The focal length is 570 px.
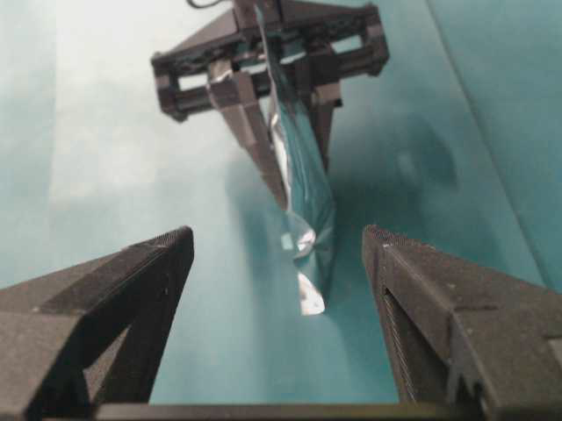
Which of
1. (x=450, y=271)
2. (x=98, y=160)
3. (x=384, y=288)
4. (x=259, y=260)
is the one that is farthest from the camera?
(x=98, y=160)

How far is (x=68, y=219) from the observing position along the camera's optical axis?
0.459 metres

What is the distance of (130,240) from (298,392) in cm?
17.5

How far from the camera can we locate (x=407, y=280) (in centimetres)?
10.5

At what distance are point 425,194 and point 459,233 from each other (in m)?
0.037

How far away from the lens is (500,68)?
0.427 m

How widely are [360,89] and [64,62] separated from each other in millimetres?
290

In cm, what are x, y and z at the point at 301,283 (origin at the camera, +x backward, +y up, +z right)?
(-38.6, -4.4, 1.6)

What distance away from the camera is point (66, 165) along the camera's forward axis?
487 mm

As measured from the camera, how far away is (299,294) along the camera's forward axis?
38.4 centimetres

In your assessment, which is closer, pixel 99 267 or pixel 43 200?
pixel 99 267

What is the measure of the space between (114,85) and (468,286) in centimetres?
47.8

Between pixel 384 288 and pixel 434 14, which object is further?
pixel 434 14

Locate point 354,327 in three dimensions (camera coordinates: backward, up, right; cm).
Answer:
(-36.4, -7.0, 4.9)

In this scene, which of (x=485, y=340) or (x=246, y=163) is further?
(x=246, y=163)

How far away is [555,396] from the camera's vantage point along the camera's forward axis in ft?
0.220

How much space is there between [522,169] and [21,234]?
386 mm

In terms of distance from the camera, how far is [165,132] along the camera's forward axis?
1.566 ft

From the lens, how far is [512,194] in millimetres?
380

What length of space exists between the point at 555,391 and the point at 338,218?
335 mm

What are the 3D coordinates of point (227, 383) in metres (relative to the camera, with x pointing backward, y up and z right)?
(-0.367, -0.106, -0.032)

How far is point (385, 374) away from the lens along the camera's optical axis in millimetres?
347

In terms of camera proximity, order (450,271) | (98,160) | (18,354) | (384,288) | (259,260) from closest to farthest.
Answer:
(18,354) < (450,271) < (384,288) < (259,260) < (98,160)
